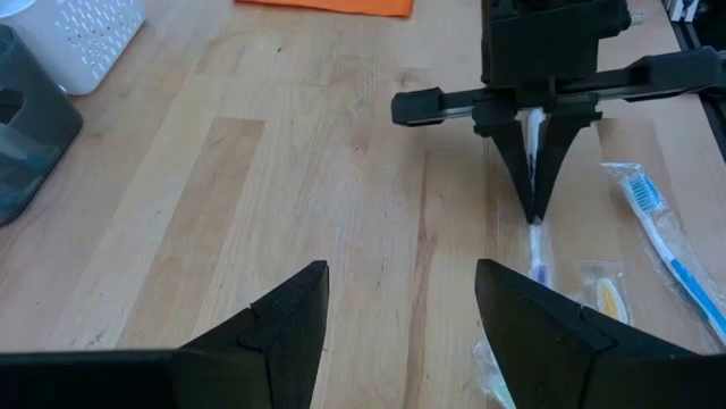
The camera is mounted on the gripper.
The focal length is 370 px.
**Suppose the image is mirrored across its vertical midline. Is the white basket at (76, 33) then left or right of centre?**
right

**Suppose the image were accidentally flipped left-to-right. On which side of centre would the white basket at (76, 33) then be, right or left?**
right

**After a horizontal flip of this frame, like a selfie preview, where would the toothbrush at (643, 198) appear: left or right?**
left

